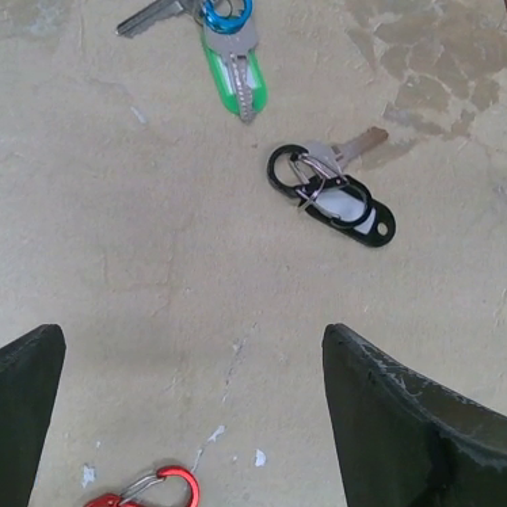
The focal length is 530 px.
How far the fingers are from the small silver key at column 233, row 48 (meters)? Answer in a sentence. From the end effector fingertips to the small silver key at column 233, row 48 it is 0.150 meters.
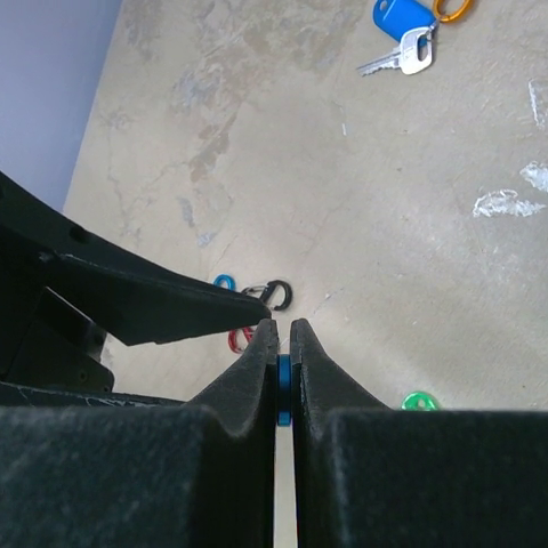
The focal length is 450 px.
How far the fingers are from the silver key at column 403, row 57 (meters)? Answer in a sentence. From the end effector fingertips to the silver key at column 403, row 57 it is 0.199 meters.
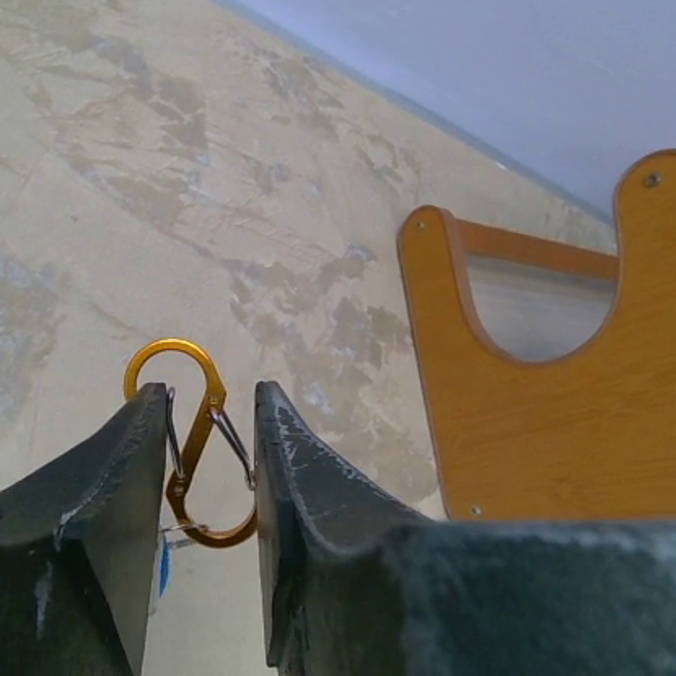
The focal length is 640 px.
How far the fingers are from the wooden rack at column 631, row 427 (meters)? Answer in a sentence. From the end effector fingertips to the wooden rack it is 0.212 meters.
